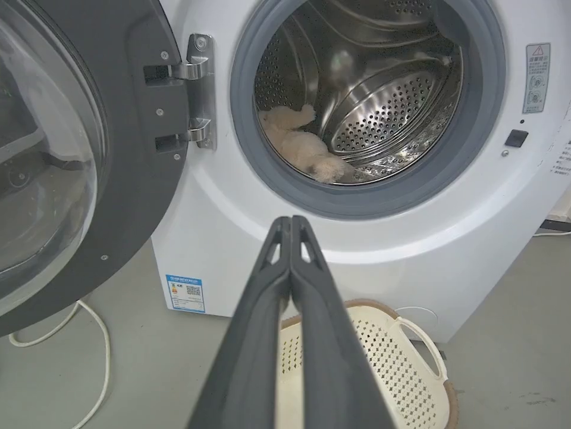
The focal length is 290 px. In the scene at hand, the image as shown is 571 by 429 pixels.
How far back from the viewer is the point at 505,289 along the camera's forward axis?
2.643 feet

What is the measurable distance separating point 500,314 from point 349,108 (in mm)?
689

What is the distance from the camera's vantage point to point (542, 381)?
60.7 cm

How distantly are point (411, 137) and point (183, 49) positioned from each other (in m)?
0.625

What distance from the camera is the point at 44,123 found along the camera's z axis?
0.249m

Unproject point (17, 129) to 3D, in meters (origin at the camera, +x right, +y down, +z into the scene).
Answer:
(-0.226, -0.072, 0.254)

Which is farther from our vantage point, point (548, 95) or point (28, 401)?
point (28, 401)

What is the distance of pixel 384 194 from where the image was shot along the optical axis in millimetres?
485

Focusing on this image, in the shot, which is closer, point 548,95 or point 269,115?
point 548,95

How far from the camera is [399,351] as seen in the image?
1.774 ft

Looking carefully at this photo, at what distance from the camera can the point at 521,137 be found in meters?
0.383

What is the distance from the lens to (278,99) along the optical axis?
2.108 feet

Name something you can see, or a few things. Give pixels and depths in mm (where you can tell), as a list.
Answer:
- white front-loading washing machine [398, 238]: 496 mm
- fluffy cream-beige plush toy [303, 148]: 590 mm
- shiny perforated steel drum [386, 112]: 797 mm
- black-framed glass porthole door [119, 148]
- cream perforated plastic basket [392, 358]: 558 mm

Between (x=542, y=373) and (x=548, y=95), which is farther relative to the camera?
(x=542, y=373)

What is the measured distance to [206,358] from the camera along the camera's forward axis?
60.1 centimetres

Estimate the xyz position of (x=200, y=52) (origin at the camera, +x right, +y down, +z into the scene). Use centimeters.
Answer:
(-10.5, -19.9, 37.3)

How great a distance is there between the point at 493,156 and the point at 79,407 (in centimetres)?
79.9

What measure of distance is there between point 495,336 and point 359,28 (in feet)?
2.725
